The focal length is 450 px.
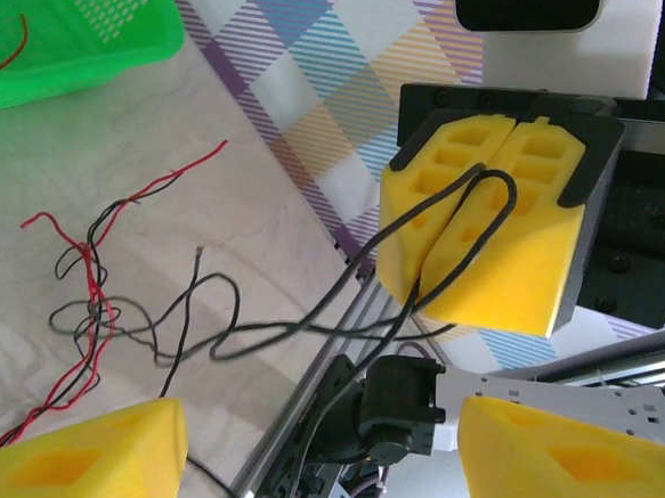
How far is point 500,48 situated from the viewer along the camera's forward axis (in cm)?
15.3

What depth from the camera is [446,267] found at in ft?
0.319

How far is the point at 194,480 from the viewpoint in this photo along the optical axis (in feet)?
1.187

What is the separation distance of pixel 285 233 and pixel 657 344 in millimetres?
478

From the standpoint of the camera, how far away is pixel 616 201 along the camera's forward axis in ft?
0.460

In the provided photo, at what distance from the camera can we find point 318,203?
0.733 meters

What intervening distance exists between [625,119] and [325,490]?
0.434m

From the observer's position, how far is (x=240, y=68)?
679 millimetres

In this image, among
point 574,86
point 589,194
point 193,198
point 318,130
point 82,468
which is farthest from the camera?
point 318,130

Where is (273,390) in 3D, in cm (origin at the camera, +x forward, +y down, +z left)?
(46.4, 14.7, 6.2)

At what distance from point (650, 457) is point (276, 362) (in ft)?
1.441

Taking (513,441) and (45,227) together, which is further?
(45,227)

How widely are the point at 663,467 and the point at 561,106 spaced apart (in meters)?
0.101

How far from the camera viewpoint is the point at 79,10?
0.450 m

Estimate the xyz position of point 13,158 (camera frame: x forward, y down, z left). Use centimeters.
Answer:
(35.7, -7.4, 26.2)

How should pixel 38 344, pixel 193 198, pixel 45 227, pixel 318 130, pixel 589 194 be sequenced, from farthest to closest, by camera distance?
pixel 318 130, pixel 193 198, pixel 45 227, pixel 38 344, pixel 589 194

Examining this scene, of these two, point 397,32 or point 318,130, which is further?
point 318,130

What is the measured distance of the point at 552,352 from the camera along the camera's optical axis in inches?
27.22

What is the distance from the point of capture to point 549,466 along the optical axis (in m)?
0.065

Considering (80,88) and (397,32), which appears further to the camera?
(397,32)

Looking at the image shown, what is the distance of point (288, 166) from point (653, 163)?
24.50 inches

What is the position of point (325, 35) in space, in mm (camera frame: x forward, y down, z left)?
(612, -292, 10)

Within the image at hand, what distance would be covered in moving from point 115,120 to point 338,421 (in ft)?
1.244
